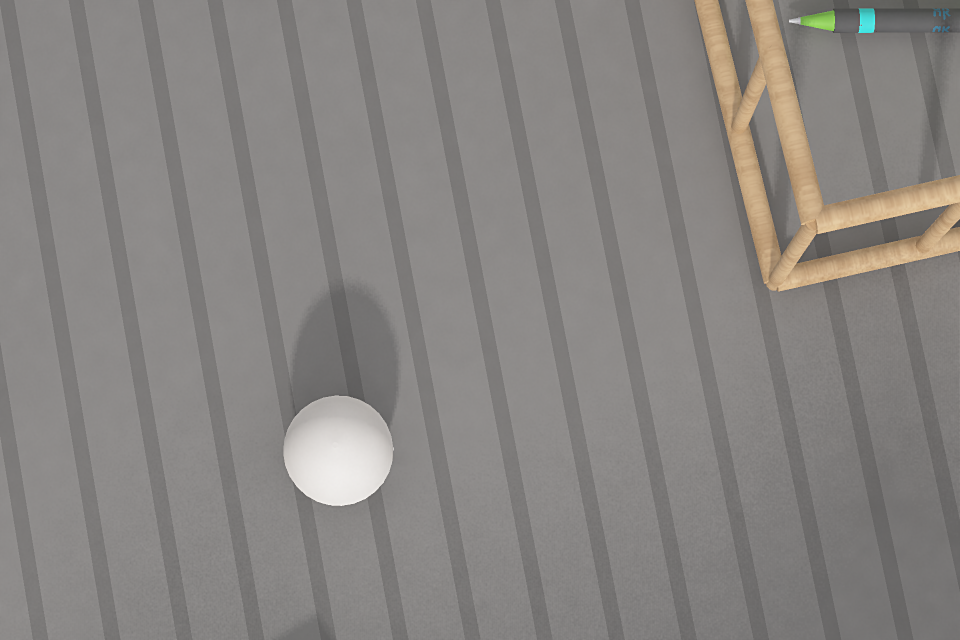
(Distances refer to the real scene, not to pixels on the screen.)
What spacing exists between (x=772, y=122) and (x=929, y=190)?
0.126 metres

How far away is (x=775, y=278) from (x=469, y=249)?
0.332 feet

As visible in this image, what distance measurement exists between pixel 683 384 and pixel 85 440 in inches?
7.72

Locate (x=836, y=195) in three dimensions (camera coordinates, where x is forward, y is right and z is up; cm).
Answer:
(85.8, 11.8, 4.1)

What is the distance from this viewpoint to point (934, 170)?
0.859 meters

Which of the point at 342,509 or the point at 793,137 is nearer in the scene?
the point at 793,137

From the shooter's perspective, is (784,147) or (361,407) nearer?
(784,147)

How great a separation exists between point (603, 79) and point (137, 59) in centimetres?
15.5

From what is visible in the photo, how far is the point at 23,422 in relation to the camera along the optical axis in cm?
84.8

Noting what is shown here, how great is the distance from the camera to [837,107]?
0.863 meters

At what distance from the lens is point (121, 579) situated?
84.0cm

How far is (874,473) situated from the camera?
2.771ft

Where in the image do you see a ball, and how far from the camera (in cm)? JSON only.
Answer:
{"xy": [338, 450], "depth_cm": 81.1}

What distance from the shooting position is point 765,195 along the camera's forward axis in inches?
33.50

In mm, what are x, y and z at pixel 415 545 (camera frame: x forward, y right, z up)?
(842, -21, -73)

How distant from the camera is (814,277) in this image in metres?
0.846

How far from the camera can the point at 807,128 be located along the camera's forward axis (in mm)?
862
